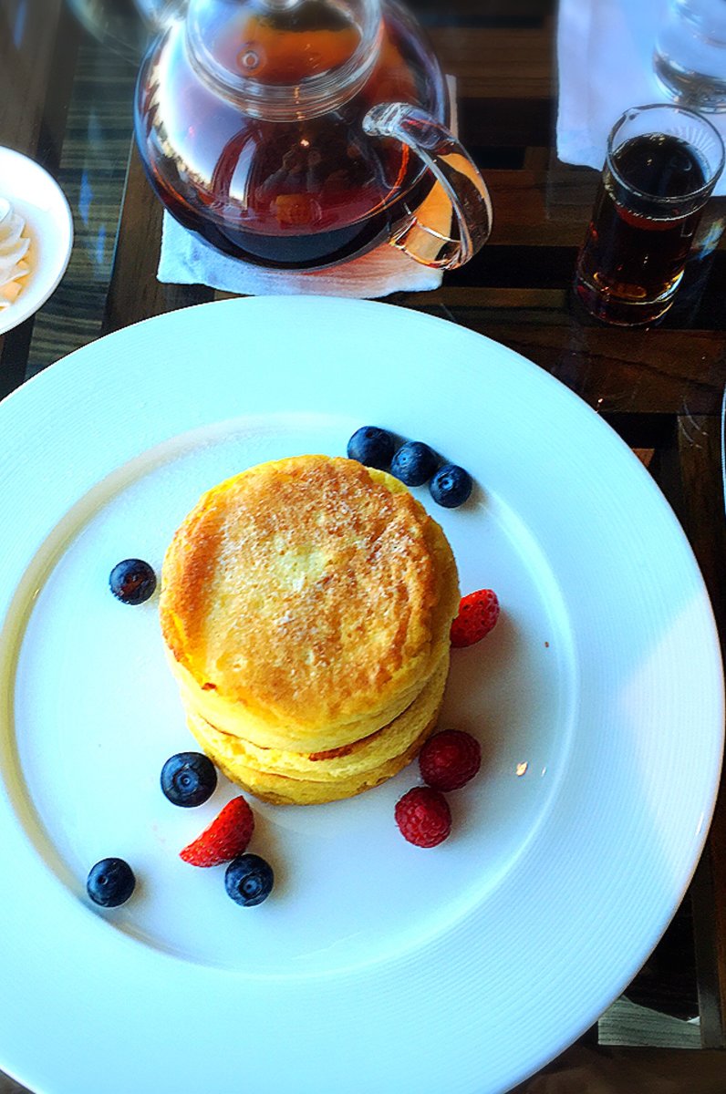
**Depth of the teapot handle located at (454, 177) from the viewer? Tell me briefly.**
60.6 centimeters.

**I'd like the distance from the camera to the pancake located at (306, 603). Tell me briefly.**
Maybe 55.9 centimeters.

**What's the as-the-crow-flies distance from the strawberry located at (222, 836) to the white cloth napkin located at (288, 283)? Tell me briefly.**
approx 23.5 centimeters

